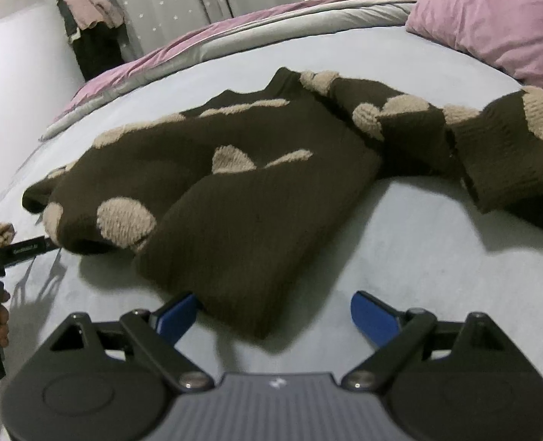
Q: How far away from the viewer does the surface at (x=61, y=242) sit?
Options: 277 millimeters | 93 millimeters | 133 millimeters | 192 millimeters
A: 192 millimeters
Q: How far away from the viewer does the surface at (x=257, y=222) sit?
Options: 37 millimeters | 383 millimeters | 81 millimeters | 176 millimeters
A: 176 millimeters
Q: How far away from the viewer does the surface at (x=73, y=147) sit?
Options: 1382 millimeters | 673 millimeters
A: 673 millimeters
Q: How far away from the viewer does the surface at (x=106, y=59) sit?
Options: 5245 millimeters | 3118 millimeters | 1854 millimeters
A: 1854 millimeters
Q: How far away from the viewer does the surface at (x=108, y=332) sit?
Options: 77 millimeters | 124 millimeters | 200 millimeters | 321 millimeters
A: 77 millimeters
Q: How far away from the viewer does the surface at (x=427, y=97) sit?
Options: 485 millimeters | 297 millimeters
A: 297 millimeters
